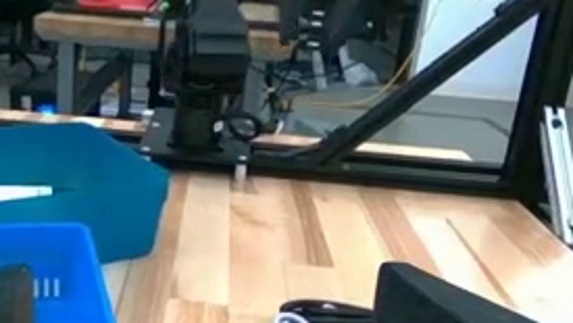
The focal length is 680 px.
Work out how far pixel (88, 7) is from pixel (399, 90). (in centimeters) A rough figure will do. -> 166 centimeters
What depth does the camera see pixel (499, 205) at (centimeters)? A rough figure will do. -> 80 centimeters
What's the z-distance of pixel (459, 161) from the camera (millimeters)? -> 849 millimeters
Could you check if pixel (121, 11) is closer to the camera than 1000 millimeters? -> no
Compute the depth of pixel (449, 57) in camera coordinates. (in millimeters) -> 761 millimeters
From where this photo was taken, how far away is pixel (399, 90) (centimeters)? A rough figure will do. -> 77 centimeters
